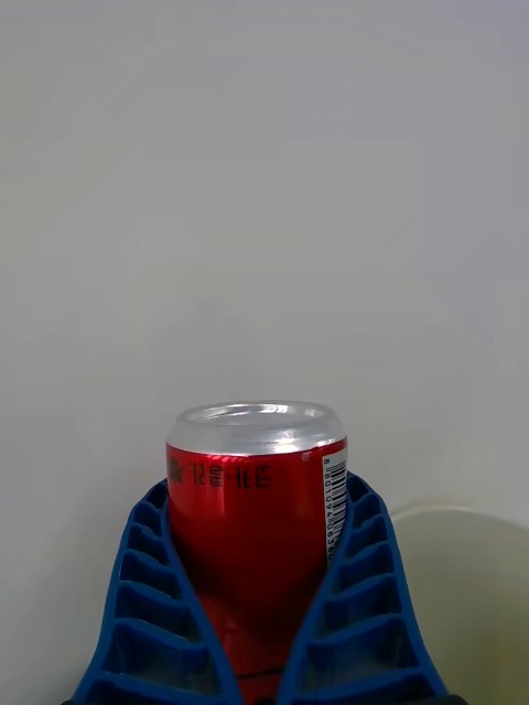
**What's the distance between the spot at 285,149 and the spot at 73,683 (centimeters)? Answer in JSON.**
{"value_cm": 32.2}

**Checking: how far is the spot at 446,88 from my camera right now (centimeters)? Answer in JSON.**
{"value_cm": 28.7}

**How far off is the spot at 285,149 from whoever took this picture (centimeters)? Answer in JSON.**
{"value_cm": 23.3}

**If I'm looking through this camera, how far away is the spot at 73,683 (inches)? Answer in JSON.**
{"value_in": 9.6}

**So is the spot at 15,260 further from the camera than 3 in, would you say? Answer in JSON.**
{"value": true}

